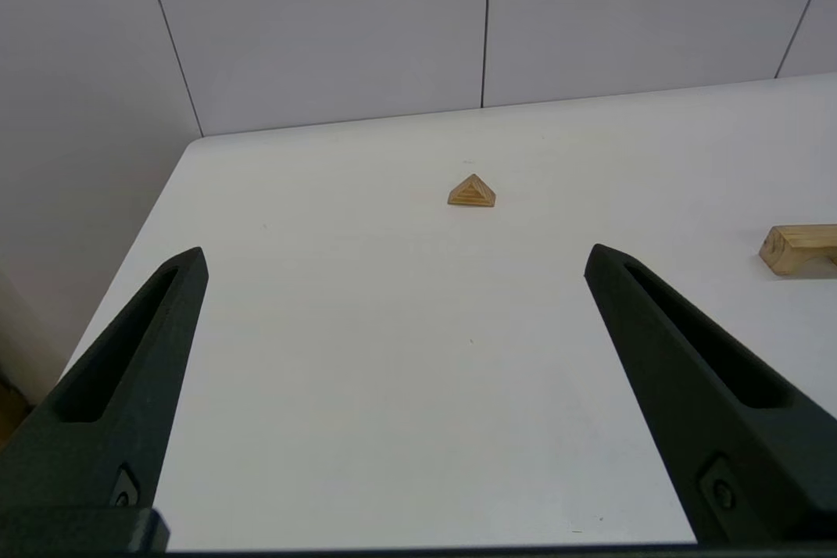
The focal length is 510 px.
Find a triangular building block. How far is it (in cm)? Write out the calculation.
Pixel: (472, 191)
Opposite edges: (453, 188), (493, 192)
Apparent size = sqrt((493 - 453)^2 + (192 - 188)^2) = 40 px
Actual size ≈ 4.1 cm
Depth = focal length * actual size / apparent size = 510 * 4.1 / 40 = 52.3 cm
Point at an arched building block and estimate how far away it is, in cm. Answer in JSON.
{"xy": [809, 247], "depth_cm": 38.3}
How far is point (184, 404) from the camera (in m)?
0.362
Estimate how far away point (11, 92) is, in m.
0.676
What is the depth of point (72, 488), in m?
0.062
